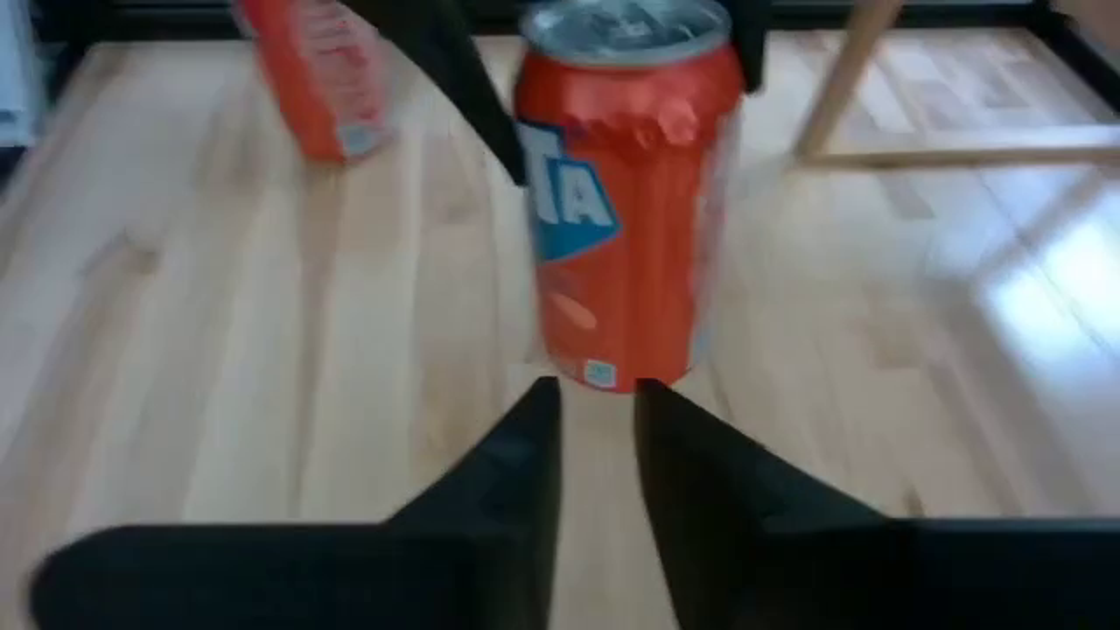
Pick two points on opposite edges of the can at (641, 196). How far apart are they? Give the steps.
True size ~ 5.5 cm
Edges: (527, 196), (725, 196)
Size in pixels = 725 - 527 = 198 px
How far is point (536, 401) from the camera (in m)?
0.093
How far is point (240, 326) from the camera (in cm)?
27.4
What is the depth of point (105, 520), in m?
0.222
